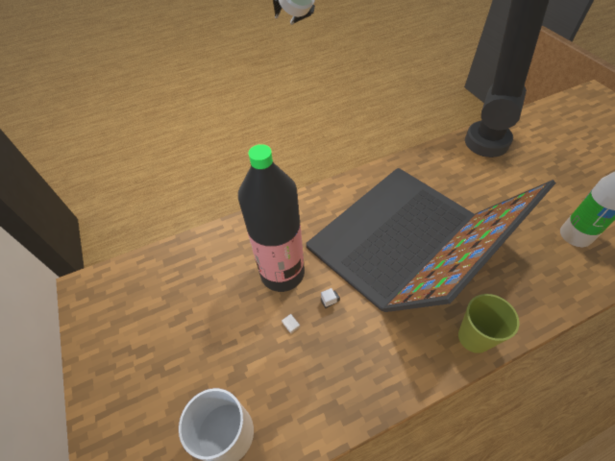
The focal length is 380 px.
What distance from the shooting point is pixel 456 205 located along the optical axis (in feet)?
2.67

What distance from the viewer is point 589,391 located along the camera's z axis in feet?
4.43

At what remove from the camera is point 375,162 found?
0.92 metres

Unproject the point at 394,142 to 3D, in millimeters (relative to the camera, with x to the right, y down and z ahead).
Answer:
(493, -499, 2157)

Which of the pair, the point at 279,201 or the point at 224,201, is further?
the point at 224,201

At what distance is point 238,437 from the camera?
49.9cm

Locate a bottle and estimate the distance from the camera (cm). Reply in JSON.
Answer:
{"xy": [272, 221], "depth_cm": 54.6}

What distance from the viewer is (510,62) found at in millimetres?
749

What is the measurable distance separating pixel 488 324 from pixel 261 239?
40.9 cm

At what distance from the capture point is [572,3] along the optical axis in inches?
65.42

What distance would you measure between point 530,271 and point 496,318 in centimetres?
16.7

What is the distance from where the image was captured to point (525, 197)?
0.65m

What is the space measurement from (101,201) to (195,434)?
5.736 feet

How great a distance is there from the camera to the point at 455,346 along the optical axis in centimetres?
64.7

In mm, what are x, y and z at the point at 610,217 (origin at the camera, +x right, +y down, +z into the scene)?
(539, -23, 676)

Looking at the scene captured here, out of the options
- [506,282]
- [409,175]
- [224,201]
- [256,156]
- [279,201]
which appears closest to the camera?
[256,156]

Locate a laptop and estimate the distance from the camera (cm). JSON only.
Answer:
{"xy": [416, 241], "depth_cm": 76.2}

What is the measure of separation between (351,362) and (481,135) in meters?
0.62

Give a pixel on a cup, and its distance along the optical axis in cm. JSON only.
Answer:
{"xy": [488, 322], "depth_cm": 64.3}

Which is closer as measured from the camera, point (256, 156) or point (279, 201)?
point (256, 156)
